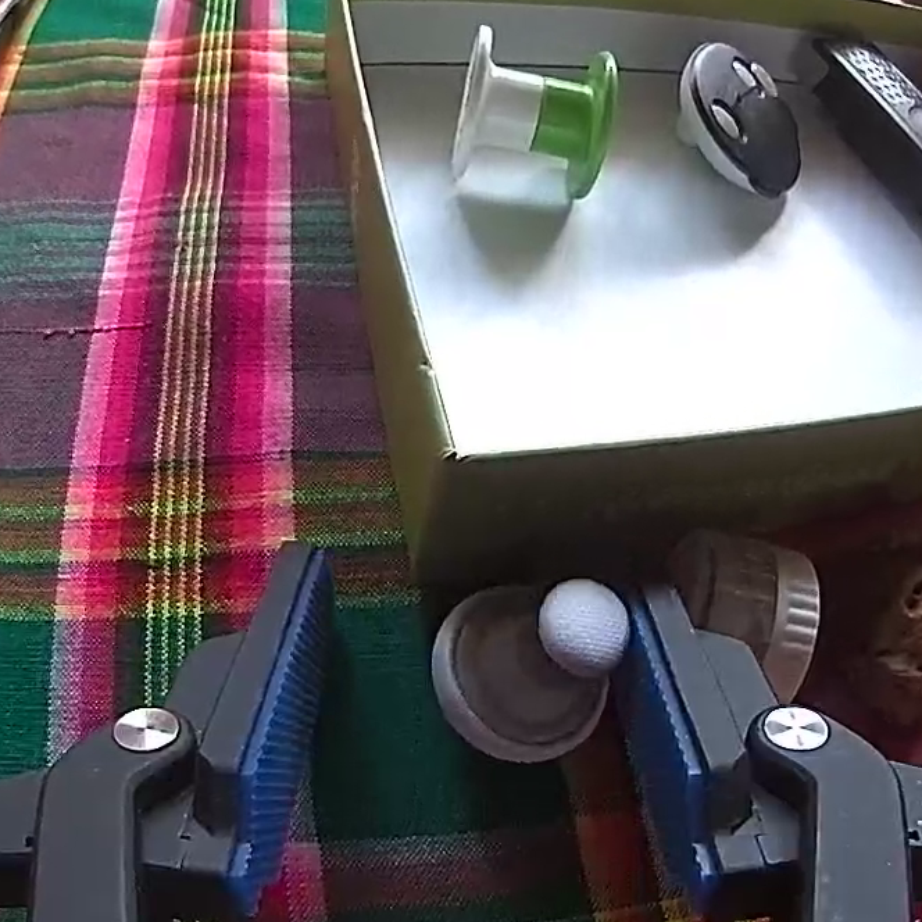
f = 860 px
Operator: How much is the width of the white ball? A rough figure will do.
Robot: About 1 centimetre.
Operator: What's the spatial distance between the white ball seen at <579, 617> and the box seen at <664, 353>? A rough figure will do.
Robot: About 8 centimetres.
